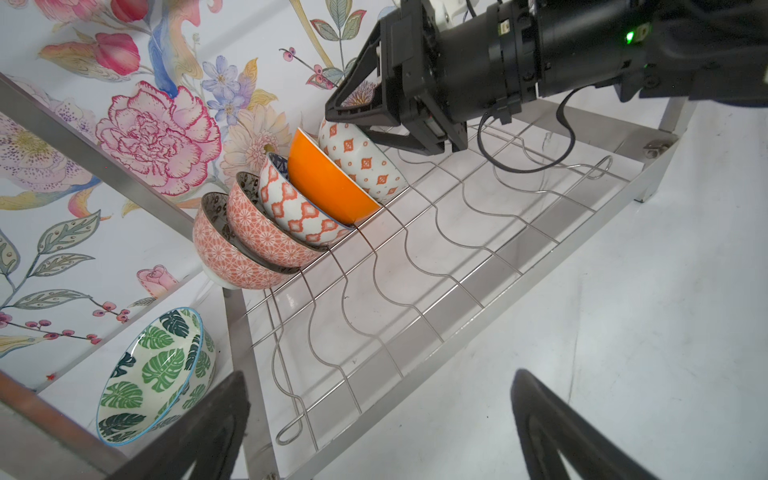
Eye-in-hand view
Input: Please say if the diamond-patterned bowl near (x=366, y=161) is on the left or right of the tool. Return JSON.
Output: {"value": "left"}
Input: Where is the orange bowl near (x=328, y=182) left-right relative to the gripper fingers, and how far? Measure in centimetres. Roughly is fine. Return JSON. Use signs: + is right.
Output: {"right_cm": -5}
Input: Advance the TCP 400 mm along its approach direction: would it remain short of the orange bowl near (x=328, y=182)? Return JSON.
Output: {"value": false}
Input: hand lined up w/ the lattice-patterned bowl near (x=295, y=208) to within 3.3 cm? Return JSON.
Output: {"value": false}
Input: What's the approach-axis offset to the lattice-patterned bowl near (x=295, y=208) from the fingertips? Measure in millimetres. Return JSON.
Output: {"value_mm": 159}
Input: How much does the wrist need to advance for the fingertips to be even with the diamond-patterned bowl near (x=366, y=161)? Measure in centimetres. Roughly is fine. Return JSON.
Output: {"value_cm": 18}
